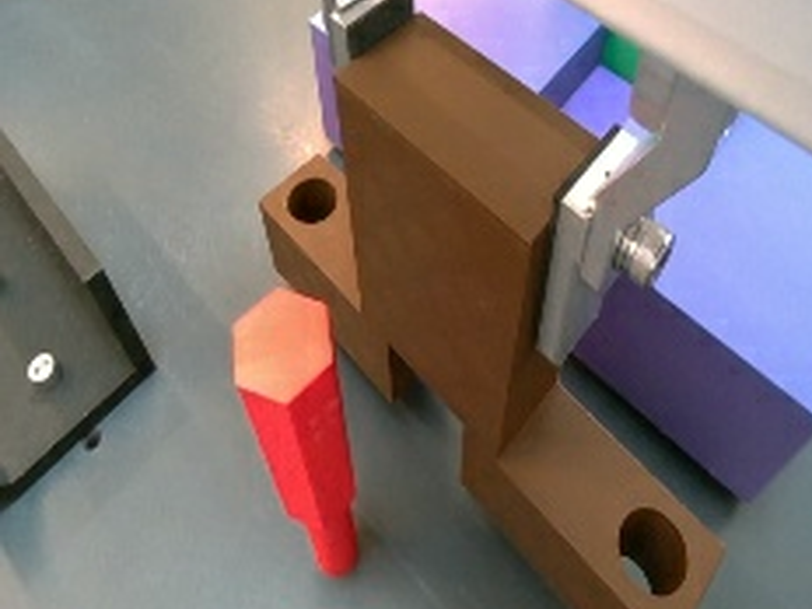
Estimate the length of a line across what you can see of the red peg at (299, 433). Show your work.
True size ≈ 2.0 cm
Opposite edges: (257, 440), (343, 427)
Size in the image = sqrt((343 - 257)^2 + (440 - 427)^2) = 87 px
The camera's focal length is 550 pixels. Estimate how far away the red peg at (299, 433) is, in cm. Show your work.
Distance from the camera = focal length * true size / size in the image = 550 * 2.0 / 87 = 12.6 cm
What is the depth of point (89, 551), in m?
0.194
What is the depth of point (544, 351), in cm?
13.7
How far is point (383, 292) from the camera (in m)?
0.169
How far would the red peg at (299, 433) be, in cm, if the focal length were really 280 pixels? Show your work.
Distance from the camera = focal length * true size / size in the image = 280 * 2.0 / 87 = 6.4 cm
